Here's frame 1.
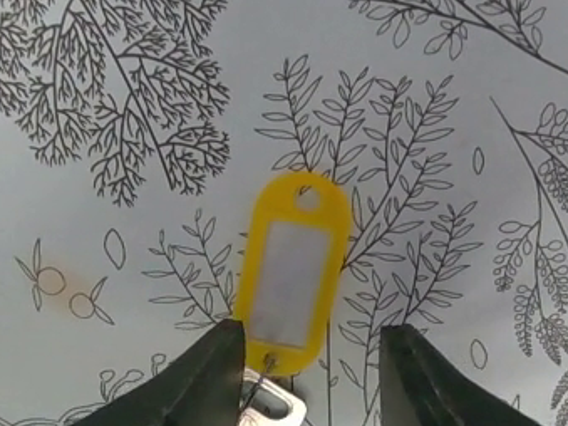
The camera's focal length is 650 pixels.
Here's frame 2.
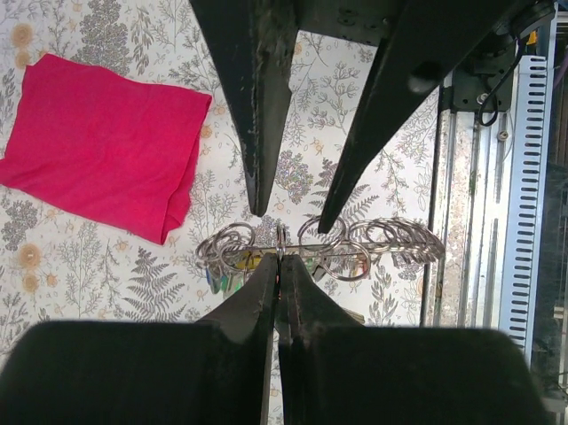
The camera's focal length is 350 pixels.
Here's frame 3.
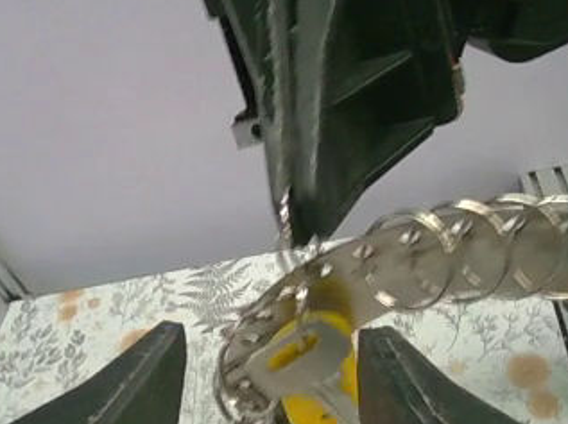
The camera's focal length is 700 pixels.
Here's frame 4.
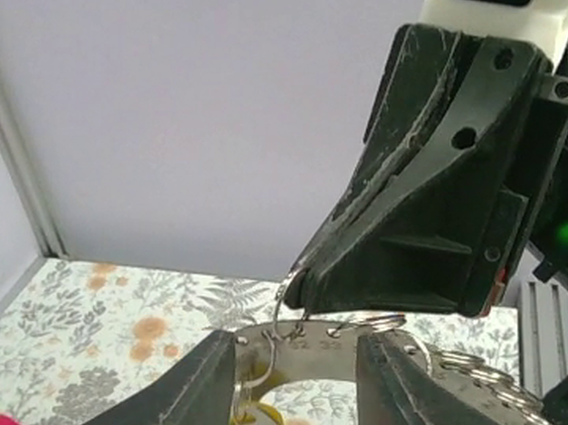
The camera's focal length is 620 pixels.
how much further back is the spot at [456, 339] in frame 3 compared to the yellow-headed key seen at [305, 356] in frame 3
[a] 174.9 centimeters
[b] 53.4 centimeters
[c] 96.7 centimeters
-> b
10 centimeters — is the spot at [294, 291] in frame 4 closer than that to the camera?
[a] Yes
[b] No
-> b
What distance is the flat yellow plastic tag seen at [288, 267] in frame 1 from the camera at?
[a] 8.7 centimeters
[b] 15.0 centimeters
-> b
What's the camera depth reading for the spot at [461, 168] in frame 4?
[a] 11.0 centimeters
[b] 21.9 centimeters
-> b
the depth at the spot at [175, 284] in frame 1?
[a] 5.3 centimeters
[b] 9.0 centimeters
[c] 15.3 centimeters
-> c
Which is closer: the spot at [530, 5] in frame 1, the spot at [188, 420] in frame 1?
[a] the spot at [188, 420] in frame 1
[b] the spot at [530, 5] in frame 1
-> a
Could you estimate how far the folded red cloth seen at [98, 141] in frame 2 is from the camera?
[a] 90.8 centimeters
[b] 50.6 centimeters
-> b
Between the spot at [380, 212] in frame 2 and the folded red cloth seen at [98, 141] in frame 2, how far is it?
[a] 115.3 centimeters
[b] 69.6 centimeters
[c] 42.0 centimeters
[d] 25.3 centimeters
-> c
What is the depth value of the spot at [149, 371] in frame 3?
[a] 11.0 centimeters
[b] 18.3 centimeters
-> a
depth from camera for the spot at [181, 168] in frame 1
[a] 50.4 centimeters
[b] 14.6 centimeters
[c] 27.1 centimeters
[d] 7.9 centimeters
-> b
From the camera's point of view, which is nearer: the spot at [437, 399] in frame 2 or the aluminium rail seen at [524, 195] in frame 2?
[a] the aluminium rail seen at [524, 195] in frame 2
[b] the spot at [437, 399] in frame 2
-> b
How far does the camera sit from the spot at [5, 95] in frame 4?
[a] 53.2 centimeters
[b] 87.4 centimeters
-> b
